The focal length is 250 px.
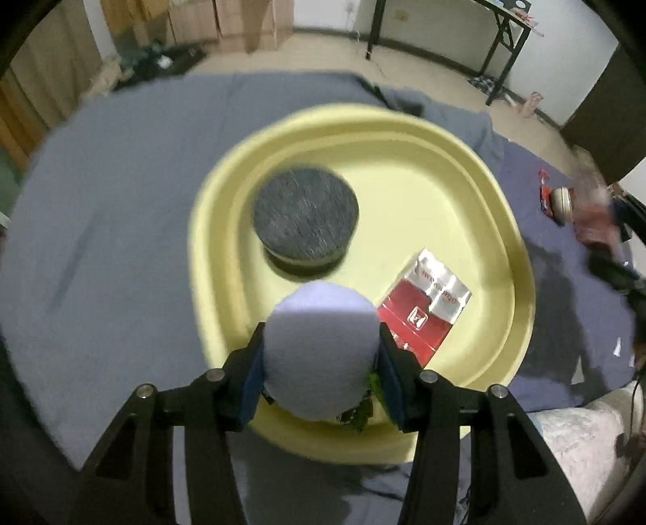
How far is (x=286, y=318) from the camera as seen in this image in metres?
0.099

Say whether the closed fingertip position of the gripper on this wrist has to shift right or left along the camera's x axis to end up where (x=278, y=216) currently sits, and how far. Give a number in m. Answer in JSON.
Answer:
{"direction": "left", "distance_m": 0.029}

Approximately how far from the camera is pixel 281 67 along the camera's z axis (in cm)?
102.0

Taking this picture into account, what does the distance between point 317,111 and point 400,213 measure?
11.9cm

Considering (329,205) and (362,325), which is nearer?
(362,325)

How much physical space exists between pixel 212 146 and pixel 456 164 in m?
0.245

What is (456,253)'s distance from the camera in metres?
0.194

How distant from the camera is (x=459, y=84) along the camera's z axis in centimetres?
117.2

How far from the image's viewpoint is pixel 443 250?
193mm

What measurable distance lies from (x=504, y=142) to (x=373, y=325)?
13.26 inches

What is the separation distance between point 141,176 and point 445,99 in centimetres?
151.1

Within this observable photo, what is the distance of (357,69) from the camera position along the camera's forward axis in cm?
106.8

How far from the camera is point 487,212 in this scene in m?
0.186

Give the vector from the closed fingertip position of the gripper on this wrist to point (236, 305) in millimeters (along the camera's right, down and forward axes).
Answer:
(-60, -6, 33)

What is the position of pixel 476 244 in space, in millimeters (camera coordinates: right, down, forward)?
(142, -19, 195)

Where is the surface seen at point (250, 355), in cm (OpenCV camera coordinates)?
(-2.8, 3.5, 8.9)

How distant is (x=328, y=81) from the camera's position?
0.838ft

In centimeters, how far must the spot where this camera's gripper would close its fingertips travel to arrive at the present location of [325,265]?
5.6

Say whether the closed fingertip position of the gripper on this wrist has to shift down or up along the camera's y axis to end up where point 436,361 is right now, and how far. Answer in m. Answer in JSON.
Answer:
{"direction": "down", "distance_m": 0.040}

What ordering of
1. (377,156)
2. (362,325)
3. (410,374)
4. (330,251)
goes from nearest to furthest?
(410,374), (362,325), (330,251), (377,156)

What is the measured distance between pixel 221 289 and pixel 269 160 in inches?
4.32

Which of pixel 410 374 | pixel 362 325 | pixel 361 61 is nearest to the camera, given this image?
pixel 410 374

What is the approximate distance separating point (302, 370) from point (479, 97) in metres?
1.934

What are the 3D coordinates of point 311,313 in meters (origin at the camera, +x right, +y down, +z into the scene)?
(-0.005, 0.020, 0.100)

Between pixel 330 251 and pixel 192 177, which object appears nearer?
pixel 330 251

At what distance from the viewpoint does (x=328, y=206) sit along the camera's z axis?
160 mm

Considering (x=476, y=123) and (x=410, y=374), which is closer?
(x=410, y=374)
